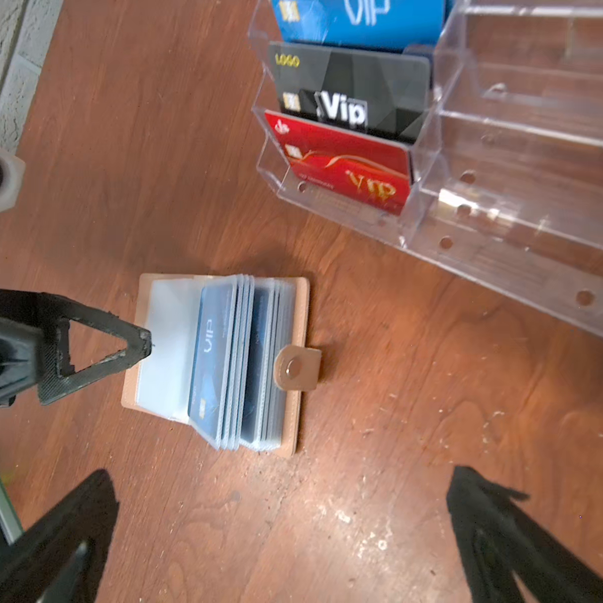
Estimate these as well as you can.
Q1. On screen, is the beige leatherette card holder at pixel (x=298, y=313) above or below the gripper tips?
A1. Above

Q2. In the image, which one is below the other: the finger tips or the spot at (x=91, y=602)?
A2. The spot at (x=91, y=602)

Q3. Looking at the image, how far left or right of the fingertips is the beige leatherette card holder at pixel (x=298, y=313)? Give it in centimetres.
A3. Right: 0.8 cm

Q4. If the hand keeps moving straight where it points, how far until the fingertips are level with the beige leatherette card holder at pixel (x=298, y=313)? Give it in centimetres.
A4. 12.7 cm

